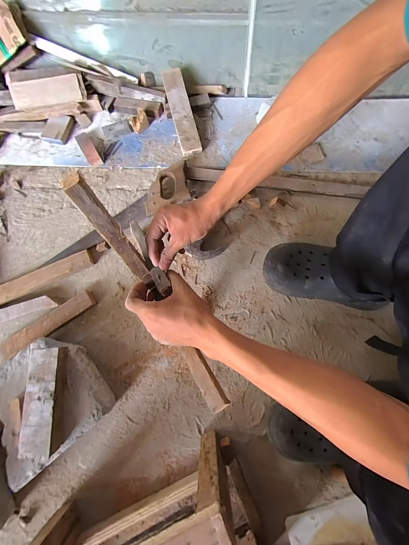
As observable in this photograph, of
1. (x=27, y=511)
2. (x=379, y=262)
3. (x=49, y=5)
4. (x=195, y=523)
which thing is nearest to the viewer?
(x=195, y=523)

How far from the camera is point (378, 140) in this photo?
0.601m

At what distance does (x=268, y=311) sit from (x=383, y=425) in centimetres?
29.8

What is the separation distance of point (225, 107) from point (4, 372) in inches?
31.58

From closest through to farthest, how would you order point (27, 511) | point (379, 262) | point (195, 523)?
point (195, 523)
point (379, 262)
point (27, 511)

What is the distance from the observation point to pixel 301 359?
0.283m

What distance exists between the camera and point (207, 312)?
1.006 ft

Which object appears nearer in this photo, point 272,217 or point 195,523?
point 195,523

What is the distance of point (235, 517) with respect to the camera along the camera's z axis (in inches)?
16.85

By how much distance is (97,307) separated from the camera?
20.74 inches

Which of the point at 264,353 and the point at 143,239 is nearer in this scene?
the point at 264,353

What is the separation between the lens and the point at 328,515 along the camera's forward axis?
0.420 metres

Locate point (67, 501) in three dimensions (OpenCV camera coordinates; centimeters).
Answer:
(-26.5, 44.2, 44.3)

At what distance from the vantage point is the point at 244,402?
18.73 inches

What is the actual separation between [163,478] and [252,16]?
1032mm

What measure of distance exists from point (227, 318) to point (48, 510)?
0.509 metres

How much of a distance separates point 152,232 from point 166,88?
1.579ft

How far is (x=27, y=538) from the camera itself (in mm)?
439

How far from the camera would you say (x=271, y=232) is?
56.1 centimetres

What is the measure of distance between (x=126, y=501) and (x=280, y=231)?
64.6 centimetres

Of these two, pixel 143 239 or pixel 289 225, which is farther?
pixel 289 225

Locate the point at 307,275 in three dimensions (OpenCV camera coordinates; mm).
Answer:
(209, 6, 463)

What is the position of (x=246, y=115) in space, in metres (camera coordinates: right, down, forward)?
(0.114, -0.427, 0.625)
